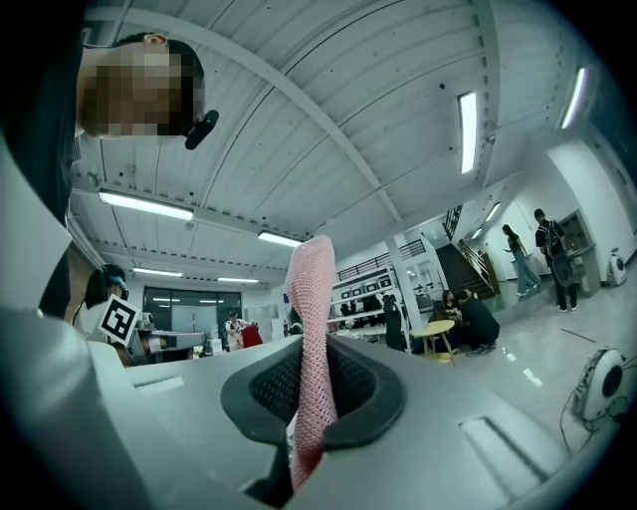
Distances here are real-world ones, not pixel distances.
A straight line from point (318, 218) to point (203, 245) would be 2.5 m long.
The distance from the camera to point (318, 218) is 2.8 m.
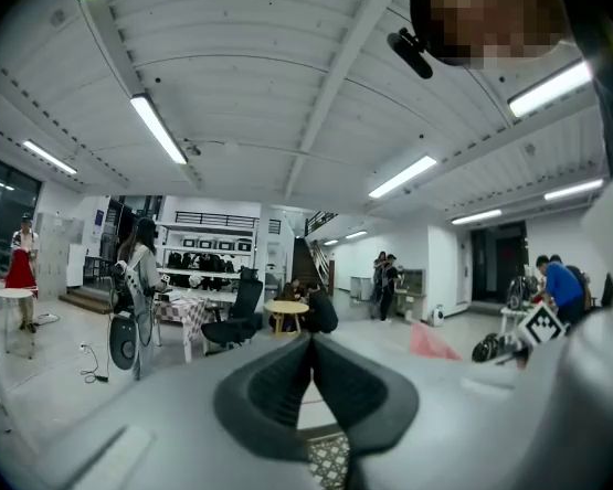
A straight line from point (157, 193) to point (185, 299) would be 3.0 m long.
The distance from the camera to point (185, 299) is 1.6 m.
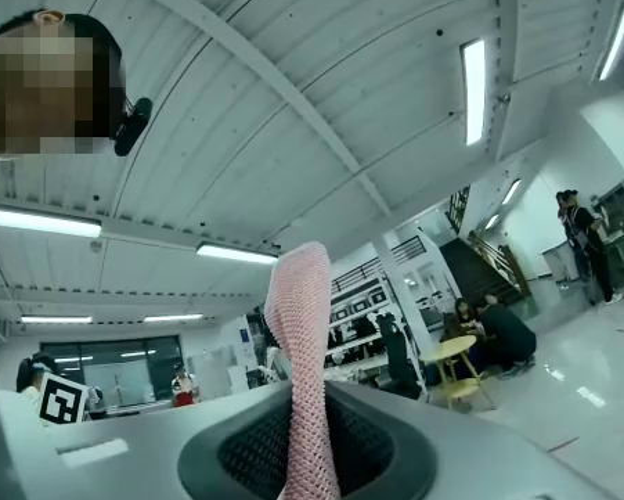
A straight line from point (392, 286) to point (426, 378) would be 1.6 m long.
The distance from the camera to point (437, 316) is 3.1 m.
